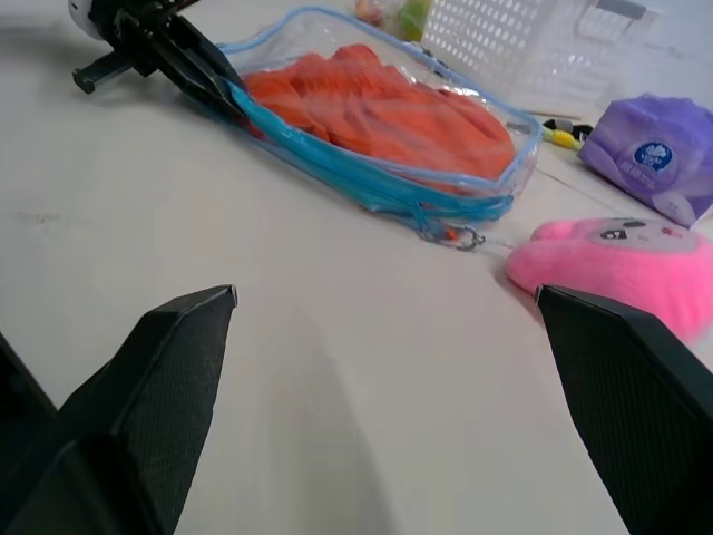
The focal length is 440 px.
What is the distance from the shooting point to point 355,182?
263mm

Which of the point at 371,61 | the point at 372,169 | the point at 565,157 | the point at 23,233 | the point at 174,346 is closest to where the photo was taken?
the point at 174,346

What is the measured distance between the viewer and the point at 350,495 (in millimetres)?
140

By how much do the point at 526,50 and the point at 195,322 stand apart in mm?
561

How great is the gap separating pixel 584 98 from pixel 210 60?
0.550m

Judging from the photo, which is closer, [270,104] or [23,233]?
[23,233]

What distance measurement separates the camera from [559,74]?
564 millimetres

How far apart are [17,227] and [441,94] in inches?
12.01

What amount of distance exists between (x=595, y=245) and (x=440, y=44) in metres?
0.504

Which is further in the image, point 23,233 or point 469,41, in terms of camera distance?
point 469,41

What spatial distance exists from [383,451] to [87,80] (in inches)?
10.72

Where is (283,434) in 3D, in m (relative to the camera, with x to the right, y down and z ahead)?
(-0.023, 0.058, 0.151)

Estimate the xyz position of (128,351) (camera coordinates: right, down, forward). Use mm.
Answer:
(-33, 13, 65)

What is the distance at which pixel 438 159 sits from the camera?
0.301m

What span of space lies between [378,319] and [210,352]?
0.127m

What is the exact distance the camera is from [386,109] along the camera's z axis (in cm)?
32.3

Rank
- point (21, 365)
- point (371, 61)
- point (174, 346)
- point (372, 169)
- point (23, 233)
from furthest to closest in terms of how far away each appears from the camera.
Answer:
point (371, 61), point (372, 169), point (23, 233), point (21, 365), point (174, 346)

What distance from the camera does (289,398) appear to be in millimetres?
162

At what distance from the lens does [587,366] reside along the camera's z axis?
0.080 m

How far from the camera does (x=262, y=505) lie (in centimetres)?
13.0

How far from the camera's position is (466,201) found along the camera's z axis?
0.263m

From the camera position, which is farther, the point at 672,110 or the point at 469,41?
the point at 469,41

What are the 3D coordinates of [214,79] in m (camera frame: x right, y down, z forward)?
(-0.088, -0.119, 0.280)
